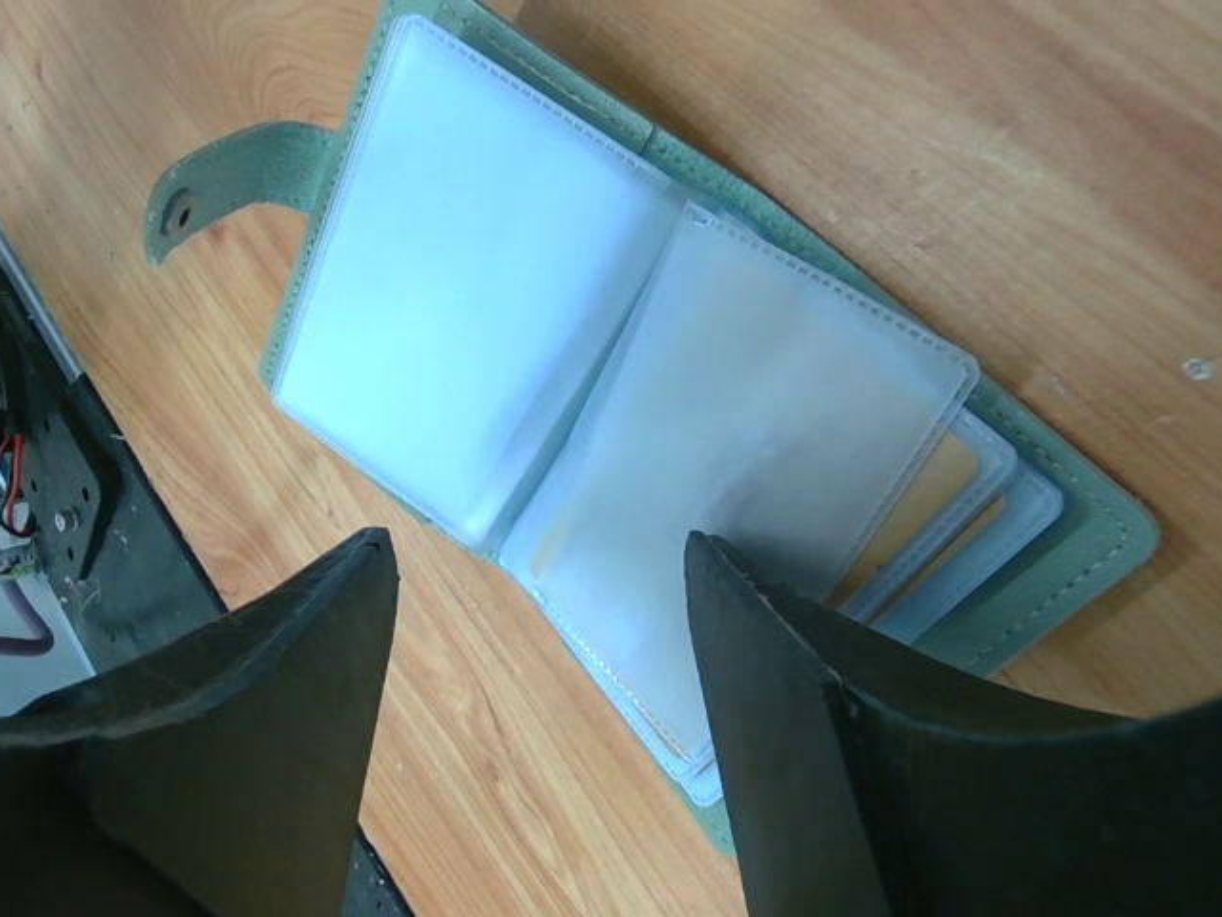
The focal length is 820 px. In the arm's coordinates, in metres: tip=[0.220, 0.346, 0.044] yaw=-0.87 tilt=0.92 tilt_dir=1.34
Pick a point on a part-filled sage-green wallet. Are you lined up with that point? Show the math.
Part-filled sage-green wallet: at (281, 163)
Going straight down, the gripper lands at: (552, 540)
Error right in the picture ≈ -0.062 m
Error up in the picture ≈ 0.074 m
Picture right, in the arm's axes = (cos(yaw), sin(yaw)) = (cos(-0.87), sin(-0.87)) = (0.645, -0.764)
Picture up, in the arm's axes = (-sin(yaw), cos(yaw)) = (0.764, 0.645)
Move = error right · picture right + error up · picture up = -0.062 · (0.645, -0.764) + 0.074 · (0.764, 0.645) = (0.017, 0.095) m
Target = tip + move = (0.220, 0.346) + (0.017, 0.095) = (0.237, 0.441) m
Length of the move = √(0.017² + 0.095²) = 0.097 m
Lined up (within 0.02 m)? 0.097 ≥ 0.02, so no
